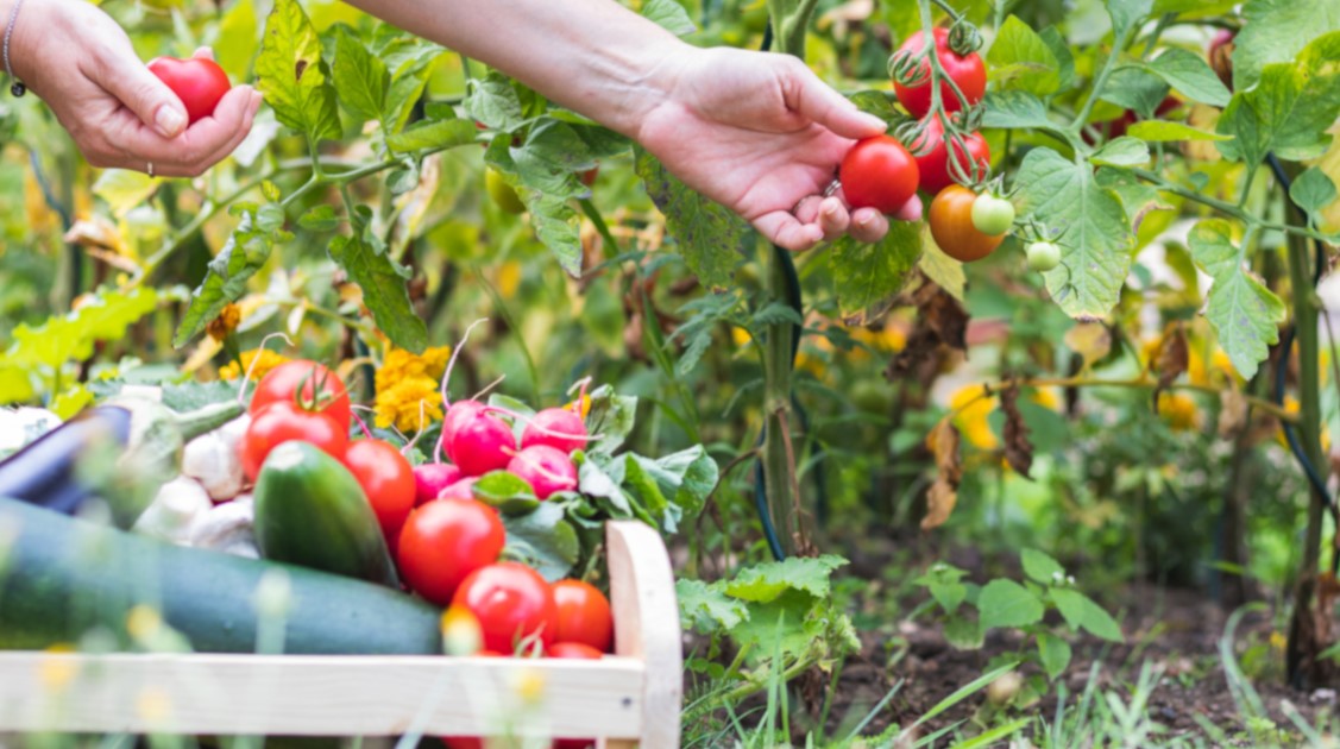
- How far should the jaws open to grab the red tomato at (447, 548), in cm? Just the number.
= 5.9
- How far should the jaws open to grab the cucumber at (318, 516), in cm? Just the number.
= 6.0
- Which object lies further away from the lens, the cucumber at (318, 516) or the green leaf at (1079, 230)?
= green leaf
